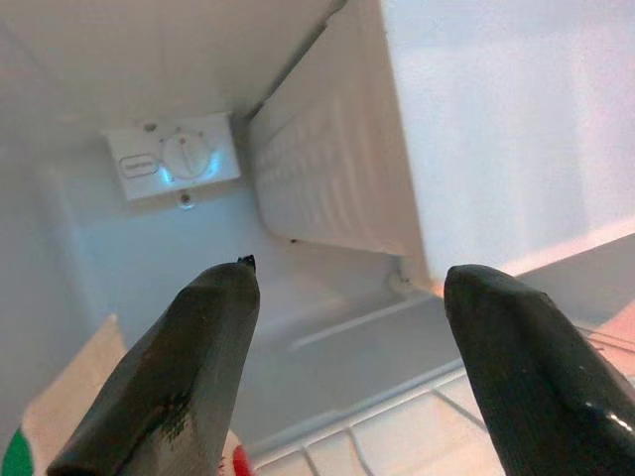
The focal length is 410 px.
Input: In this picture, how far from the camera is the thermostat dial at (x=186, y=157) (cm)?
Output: About 29.2 cm.
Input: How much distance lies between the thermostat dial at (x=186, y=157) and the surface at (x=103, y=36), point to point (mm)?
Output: Roughly 139 mm in a straight line.
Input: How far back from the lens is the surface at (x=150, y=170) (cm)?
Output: It's 28.5 cm away.
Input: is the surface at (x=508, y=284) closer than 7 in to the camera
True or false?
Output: true
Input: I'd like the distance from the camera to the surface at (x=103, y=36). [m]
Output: I'd say 0.155 m.
